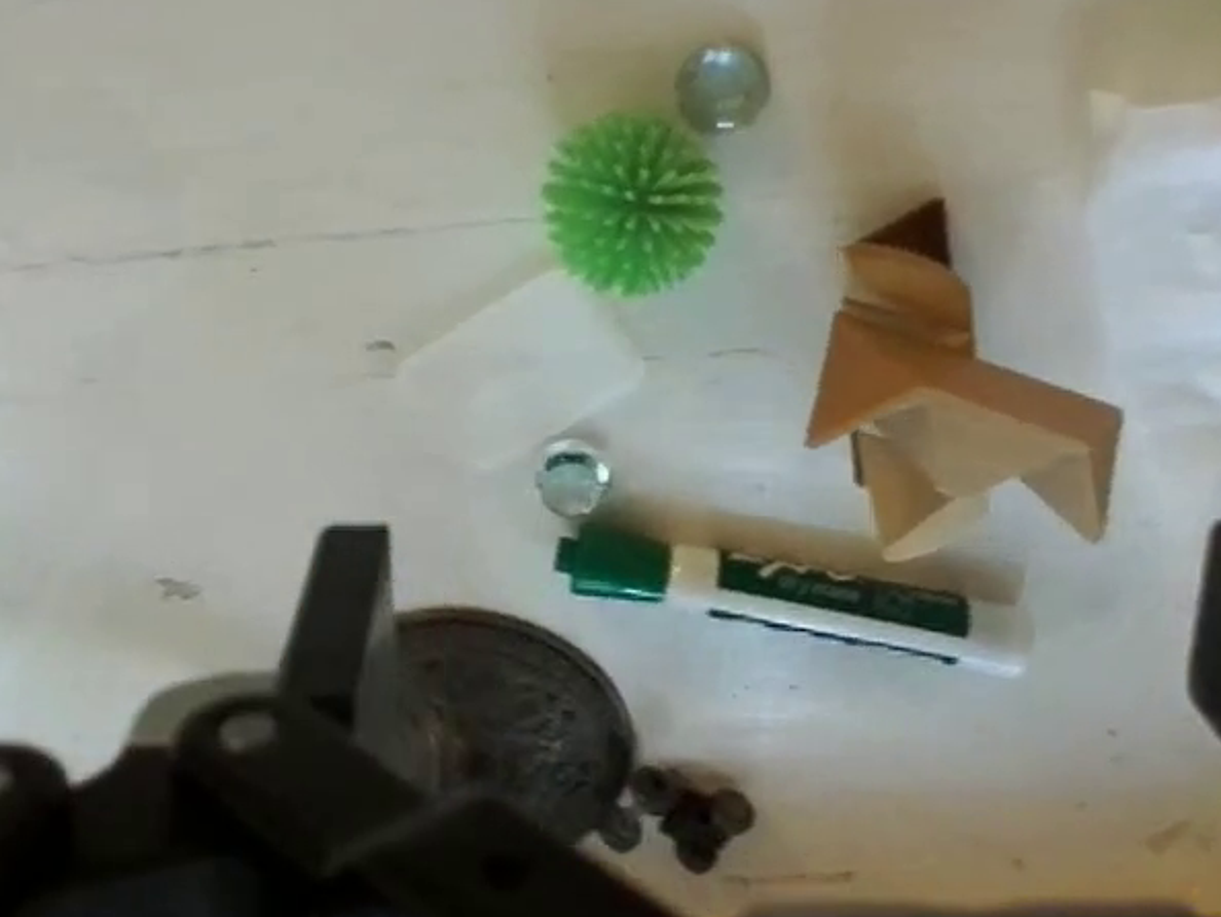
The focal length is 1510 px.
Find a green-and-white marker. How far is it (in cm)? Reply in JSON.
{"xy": [615, 566], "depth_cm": 37.4}
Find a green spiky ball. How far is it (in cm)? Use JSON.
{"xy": [634, 179], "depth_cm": 30.7}
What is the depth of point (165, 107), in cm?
33.3
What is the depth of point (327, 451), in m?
0.380
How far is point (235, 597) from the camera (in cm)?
40.9
